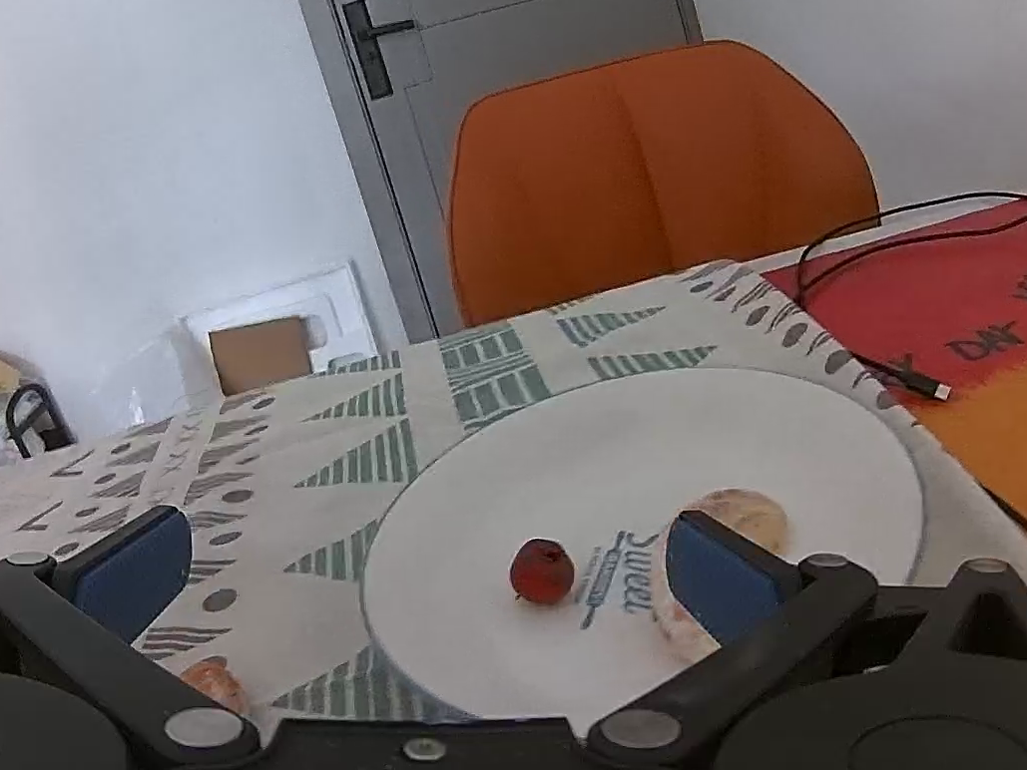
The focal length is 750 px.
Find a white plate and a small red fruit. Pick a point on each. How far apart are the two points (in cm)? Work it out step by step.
White plate: pixel (853, 456), depth ≈ 24.9 cm
Small red fruit: pixel (541, 571), depth ≈ 26.7 cm
Offset across the image ≈ 12.8 cm
Depth offset = 26.7 − 24.9 = 1.8 cm
Total distance = √(offset across the image² + depth offset²) = √(12.8² + 1.8²) = 12.9 cm
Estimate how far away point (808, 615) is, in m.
0.072
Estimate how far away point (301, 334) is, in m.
1.802
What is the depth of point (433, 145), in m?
1.701
